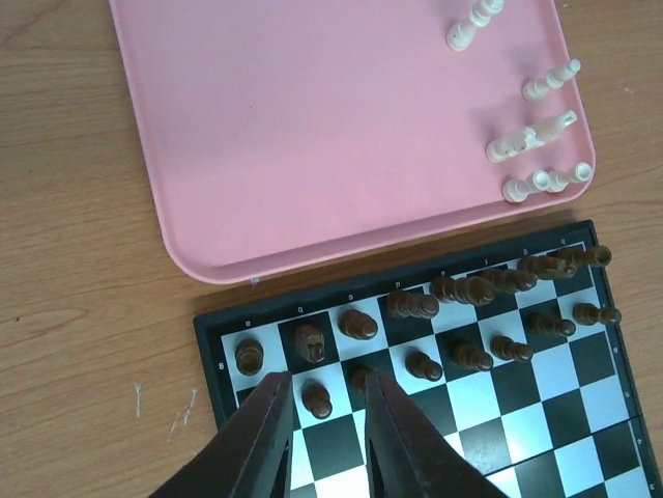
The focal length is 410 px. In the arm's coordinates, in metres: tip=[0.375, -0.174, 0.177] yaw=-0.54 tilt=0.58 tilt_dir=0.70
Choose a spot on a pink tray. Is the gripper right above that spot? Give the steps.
Pink tray: at (314, 132)
Where the gripper would land: (278, 337)
Error right in the image ≈ 0.022 m
Error up in the image ≈ 0.132 m
Image right, in the arm's axes = (cos(yaw), sin(yaw)) = (cos(-0.54), sin(-0.54)) = (0.858, -0.514)
Image up, in the arm's axes = (-sin(yaw), cos(yaw)) = (0.514, 0.858)
Move = error right × image right + error up × image up = 0.022 × (0.858, -0.514) + 0.132 × (0.514, 0.858) = (0.087, 0.102) m
New position = tip + move = (0.375, -0.174) + (0.087, 0.102) = (0.462, -0.072) m
Length of the move = √(0.087² + 0.102²) = 0.134 m
Lined up (within 0.02 m)? 0.134 ≥ 0.02, so no
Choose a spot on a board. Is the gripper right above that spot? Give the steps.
Board: at (549, 425)
Where the gripper would land: (278, 337)
Error right in the image ≈ 0.181 m
Error up in the image ≈ -0.062 m
Image right, in the arm's axes = (cos(yaw), sin(yaw)) = (cos(-0.54), sin(-0.54)) = (0.858, -0.514)
Image up, in the arm's axes = (-sin(yaw), cos(yaw)) = (0.514, 0.858)
Move = error right × image right + error up × image up = 0.181 × (0.858, -0.514) + (-0.062) × (0.514, 0.858) = (0.123, -0.146) m
New position = tip + move = (0.375, -0.174) + (0.123, -0.146) = (0.498, -0.320) m
Length of the move = √(0.123² + (-0.146)²) = 0.191 m
Lined up (within 0.02 m)? 0.191 ≥ 0.02, so no
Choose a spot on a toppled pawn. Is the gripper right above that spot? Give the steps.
Toppled pawn: at (585, 313)
Where the gripper would land: (278, 337)
Error right in the image ≈ 0.205 m
Error up in the image ≈ 0.012 m
Image right, in the arm's axes = (cos(yaw), sin(yaw)) = (cos(-0.54), sin(-0.54)) = (0.858, -0.514)
Image up, in the arm's axes = (-sin(yaw), cos(yaw)) = (0.514, 0.858)
Move = error right × image right + error up × image up = 0.205 × (0.858, -0.514) + 0.012 × (0.514, 0.858) = (0.182, -0.095) m
New position = tip + move = (0.375, -0.174) + (0.182, -0.095) = (0.557, -0.269) m
Length of the move = √(0.182² + (-0.095)²) = 0.205 m
Lined up (within 0.02 m)? 0.205 ≥ 0.02, so no
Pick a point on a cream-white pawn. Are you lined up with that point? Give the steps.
Cream-white pawn: at (516, 191)
Where the gripper would land: (278, 337)
Error right in the image ≈ 0.163 m
Error up in the image ≈ 0.097 m
Image right, in the arm's axes = (cos(yaw), sin(yaw)) = (cos(-0.54), sin(-0.54)) = (0.858, -0.514)
Image up, in the arm's axes = (-sin(yaw), cos(yaw)) = (0.514, 0.858)
Move = error right × image right + error up × image up = 0.163 × (0.858, -0.514) + 0.097 × (0.514, 0.858) = (0.190, -0.001) m
New position = tip + move = (0.375, -0.174) + (0.190, -0.001) = (0.565, -0.175) m
Length of the move = √(0.190² + (-0.001)²) = 0.190 m
Lined up (within 0.02 m)? 0.190 ≥ 0.02, so no
